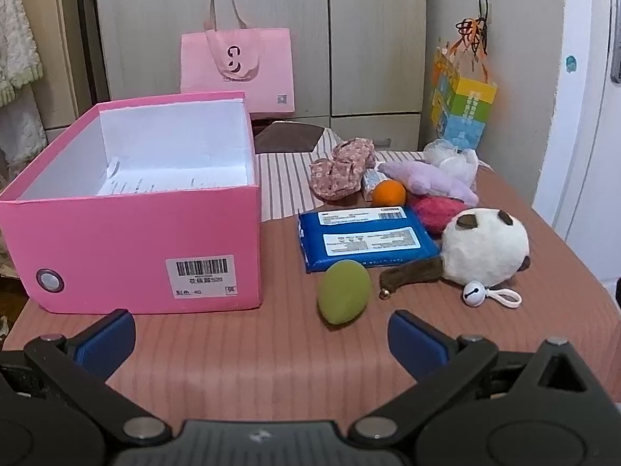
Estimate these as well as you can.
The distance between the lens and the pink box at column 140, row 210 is 0.255 meters.
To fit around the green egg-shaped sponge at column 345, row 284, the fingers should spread 0.040 meters.
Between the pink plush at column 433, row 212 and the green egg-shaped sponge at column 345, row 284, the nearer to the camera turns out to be the green egg-shaped sponge.
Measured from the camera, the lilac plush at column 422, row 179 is 0.382 meters away.
